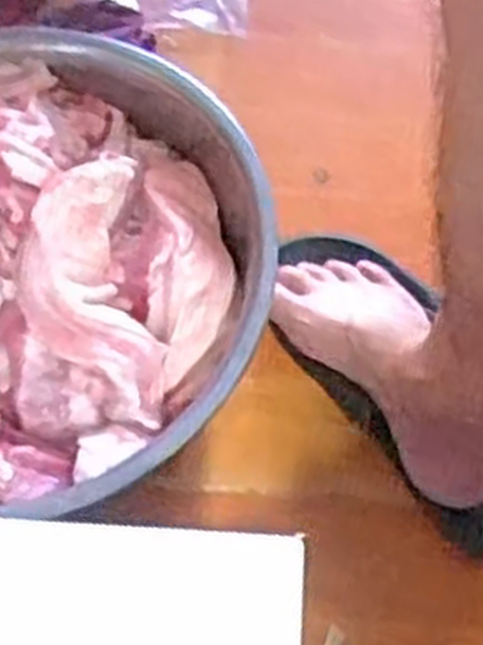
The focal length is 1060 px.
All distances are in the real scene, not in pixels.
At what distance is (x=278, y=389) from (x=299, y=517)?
9.4 centimetres

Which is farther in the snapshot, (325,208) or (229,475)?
(325,208)

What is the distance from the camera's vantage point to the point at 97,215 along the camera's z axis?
732mm

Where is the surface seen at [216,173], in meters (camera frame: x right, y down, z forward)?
(-0.018, -0.112, 0.788)

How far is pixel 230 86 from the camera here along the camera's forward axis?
90.6cm

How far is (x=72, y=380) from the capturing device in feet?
2.404

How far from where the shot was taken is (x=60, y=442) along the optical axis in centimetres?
73.3

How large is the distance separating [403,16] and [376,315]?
344mm

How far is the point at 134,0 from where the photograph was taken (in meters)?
0.920

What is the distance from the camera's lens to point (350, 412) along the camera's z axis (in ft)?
2.555

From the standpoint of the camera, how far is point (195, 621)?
493mm

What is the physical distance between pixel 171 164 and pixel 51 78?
0.113 metres

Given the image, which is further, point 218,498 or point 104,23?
point 104,23

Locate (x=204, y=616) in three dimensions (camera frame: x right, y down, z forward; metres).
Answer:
(-0.016, 0.129, 0.494)

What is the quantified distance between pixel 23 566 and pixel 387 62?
606mm

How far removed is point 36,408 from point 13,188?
0.152m

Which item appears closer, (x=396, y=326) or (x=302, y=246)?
(x=396, y=326)

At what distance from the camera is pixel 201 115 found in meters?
0.774

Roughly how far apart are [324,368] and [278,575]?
298 mm

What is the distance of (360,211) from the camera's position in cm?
87.2

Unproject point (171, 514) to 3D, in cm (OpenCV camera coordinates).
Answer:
(-4.9, 13.2, 76.8)
